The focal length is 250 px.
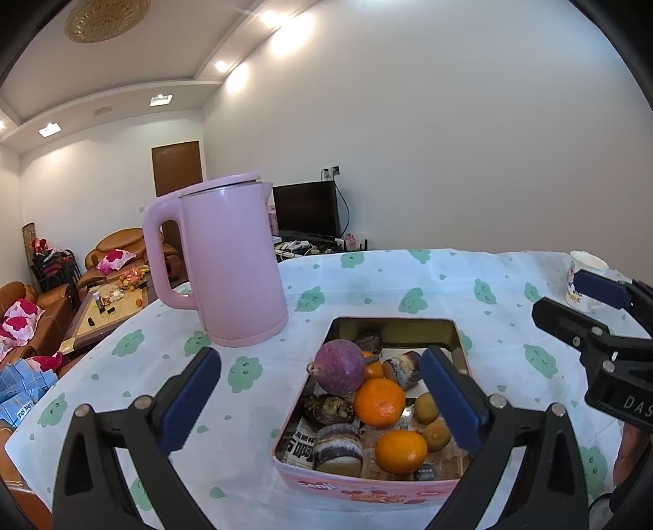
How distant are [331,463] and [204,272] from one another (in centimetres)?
26.4

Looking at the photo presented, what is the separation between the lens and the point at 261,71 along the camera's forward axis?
197.2 cm

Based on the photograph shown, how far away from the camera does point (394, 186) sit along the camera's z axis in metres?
1.498

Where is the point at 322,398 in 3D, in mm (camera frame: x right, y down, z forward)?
(2, 106, 205)

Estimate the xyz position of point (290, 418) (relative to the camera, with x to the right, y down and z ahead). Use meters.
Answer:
(-0.022, 0.105, 0.167)

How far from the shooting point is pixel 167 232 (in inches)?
137.68

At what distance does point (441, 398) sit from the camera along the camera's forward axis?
0.270 feet

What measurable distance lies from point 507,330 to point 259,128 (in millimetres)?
2818

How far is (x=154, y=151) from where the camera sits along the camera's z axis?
9.976 ft

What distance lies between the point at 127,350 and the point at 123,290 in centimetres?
169.5

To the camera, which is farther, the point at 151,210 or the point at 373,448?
the point at 151,210

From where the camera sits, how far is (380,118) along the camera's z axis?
4.496 ft

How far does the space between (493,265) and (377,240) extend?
4.440 feet

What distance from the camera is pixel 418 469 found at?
14.2cm

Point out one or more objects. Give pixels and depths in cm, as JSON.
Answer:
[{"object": "tall pink kettle", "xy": [233, 261], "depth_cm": 30.1}, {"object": "purple round fruit", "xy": [340, 367], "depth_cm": 19.6}, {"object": "pink tin", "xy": [367, 485], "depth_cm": 11.2}]

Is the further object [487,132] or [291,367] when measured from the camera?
[487,132]

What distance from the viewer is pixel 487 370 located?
22.9 cm
